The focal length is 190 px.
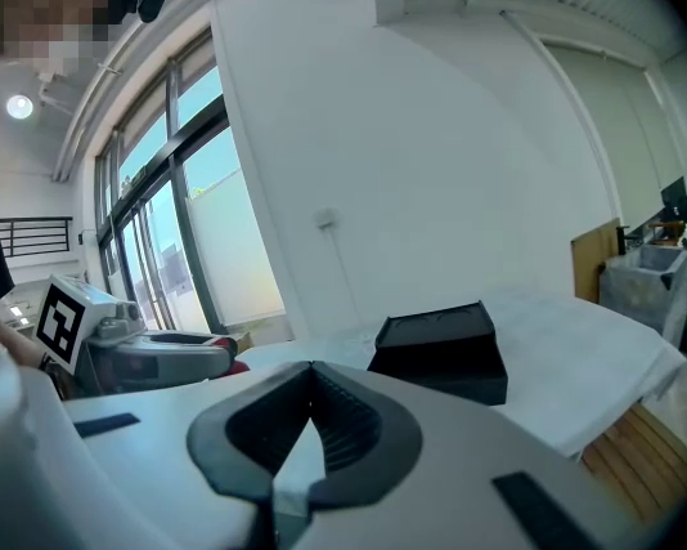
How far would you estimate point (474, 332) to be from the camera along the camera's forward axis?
0.34 metres

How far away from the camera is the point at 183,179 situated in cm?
133.2

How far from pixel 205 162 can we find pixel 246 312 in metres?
1.37

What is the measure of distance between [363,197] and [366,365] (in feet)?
2.37

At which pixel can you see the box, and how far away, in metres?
(444,350), 0.350 metres

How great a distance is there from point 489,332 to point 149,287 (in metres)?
2.66

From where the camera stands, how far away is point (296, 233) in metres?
0.96

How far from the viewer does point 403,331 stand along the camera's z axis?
17.52 inches

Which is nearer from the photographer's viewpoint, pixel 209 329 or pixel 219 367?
pixel 219 367

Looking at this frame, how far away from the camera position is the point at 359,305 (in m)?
0.96

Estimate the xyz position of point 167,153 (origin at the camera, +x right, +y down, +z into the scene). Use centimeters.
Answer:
(-164.8, -117.0, 121.7)

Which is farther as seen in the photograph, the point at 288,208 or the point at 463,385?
the point at 288,208

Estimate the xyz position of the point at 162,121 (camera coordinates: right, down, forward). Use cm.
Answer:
(-200.0, -176.5, 126.7)

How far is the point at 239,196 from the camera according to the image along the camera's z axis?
1.27 meters

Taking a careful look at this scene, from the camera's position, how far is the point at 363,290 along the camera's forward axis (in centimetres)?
95.0

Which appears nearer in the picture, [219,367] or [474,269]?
[219,367]

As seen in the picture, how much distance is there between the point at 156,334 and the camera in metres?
0.15

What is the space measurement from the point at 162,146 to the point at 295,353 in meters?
2.32
